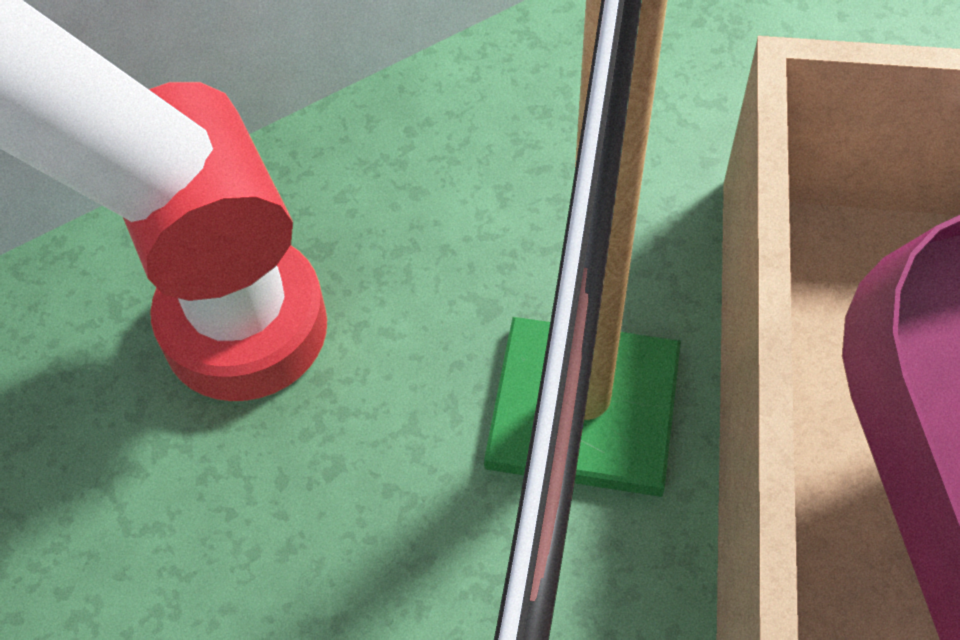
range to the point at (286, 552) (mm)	602
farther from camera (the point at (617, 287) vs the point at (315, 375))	point at (315, 375)
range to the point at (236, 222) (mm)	534
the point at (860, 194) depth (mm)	691
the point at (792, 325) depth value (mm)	660
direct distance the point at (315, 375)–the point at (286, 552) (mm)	102
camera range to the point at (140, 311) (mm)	680
